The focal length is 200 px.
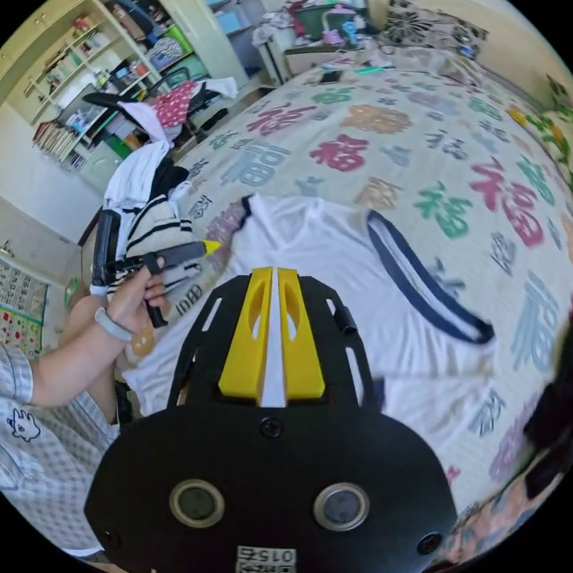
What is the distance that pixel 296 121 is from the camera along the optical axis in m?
0.44

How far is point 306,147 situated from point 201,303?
402 mm

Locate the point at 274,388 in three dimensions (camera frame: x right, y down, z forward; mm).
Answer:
(-14, 137, 248)

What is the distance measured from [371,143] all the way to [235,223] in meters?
0.34

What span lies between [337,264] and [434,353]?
17.9 cm

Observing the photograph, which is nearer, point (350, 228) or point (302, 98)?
point (350, 228)

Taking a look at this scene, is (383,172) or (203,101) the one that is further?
(203,101)

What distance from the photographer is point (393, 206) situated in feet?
0.92

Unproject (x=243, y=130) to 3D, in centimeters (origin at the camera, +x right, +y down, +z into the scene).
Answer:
(-13.0, -49.8, 50.2)

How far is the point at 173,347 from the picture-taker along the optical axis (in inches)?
12.24

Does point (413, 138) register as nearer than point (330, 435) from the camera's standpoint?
No

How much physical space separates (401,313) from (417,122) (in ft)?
1.60

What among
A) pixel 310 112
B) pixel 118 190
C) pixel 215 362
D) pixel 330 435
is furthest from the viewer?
pixel 310 112

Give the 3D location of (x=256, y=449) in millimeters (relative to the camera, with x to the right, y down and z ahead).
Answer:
(-7, 42, 41)

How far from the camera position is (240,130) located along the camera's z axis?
0.51m

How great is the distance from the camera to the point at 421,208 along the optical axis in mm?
264

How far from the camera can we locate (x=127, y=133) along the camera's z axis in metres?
1.23

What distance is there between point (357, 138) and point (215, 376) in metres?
0.50

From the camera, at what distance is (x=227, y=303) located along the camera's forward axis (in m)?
0.09

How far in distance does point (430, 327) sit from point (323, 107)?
24.55 inches

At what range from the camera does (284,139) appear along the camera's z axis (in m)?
0.42

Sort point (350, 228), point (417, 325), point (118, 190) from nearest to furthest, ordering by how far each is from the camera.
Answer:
1. point (417, 325)
2. point (350, 228)
3. point (118, 190)

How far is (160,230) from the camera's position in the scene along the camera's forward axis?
326 millimetres
